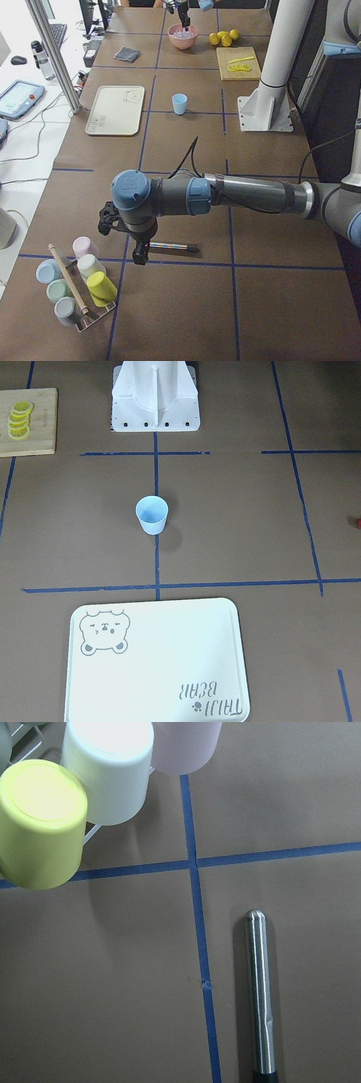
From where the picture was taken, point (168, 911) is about 383 millimetres away.
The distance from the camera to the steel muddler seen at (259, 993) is 370 millimetres.
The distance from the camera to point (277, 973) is 390 millimetres.
